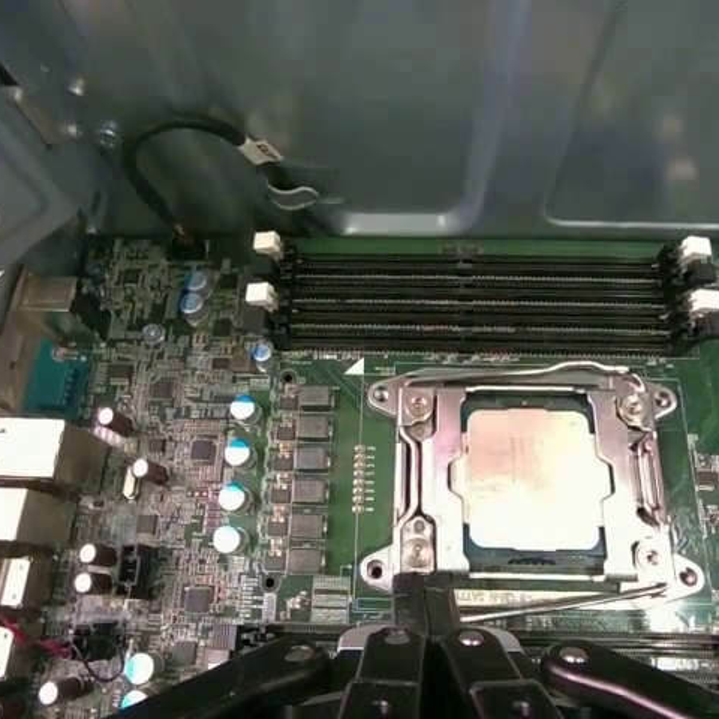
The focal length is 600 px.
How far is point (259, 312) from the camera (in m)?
0.194
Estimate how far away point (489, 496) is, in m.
0.182
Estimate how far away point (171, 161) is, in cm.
18.8
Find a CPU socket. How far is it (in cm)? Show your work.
Pixel: (529, 483)
Edges: (530, 597), (538, 369)
Span in pixels = sqrt((538 - 530)^2 + (597 - 369)^2) = 228 px
Real span: about 7.3 cm
Depth = focal length * real span / span in pixels = 600 * 7.3 / 228 = 19.2 cm
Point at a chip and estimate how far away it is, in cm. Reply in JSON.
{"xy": [196, 602], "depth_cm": 17.9}
